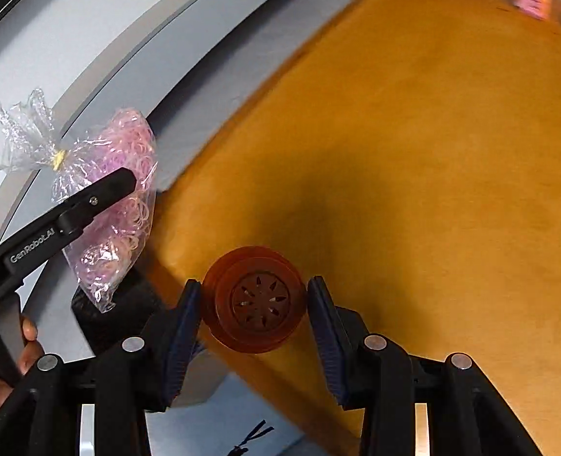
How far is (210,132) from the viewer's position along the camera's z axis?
0.912 metres

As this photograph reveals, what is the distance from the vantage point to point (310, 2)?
3.646 feet

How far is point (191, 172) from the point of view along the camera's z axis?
0.229 meters

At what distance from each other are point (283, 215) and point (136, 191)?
96 millimetres

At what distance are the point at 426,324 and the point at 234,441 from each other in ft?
1.840

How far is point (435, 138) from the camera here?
0.181 m

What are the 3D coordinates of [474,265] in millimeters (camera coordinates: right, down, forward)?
(111, 23, 144)

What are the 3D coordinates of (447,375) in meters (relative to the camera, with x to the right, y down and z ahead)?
(0.048, 0.042, 0.067)

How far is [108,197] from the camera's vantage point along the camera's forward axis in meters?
0.148

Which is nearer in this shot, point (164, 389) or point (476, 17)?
point (164, 389)

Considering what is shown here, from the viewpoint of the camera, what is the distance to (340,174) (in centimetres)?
19.1

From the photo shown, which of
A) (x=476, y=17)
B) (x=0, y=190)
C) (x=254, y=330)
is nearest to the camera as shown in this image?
(x=254, y=330)

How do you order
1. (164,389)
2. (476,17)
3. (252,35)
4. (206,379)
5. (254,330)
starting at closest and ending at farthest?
(164,389)
(254,330)
(476,17)
(206,379)
(252,35)

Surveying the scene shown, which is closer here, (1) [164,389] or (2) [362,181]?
(1) [164,389]

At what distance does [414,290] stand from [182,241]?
158 mm

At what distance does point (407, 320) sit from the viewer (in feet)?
0.482

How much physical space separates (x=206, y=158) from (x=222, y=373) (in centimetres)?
48.3

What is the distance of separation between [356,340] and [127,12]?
1191mm

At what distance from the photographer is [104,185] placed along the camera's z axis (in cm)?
14.6

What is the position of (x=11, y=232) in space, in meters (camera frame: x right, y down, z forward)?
(-0.739, 0.027, 0.577)

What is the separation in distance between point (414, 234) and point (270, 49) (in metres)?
1.102

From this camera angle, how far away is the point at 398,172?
0.180 meters
